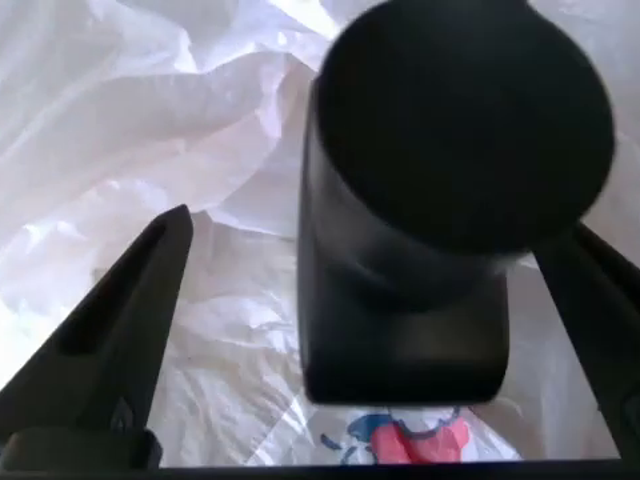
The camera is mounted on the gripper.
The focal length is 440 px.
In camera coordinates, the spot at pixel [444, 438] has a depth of 14 cm.
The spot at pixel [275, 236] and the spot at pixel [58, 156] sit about 8 cm from each other.
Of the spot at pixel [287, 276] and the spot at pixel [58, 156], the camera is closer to the spot at pixel [58, 156].
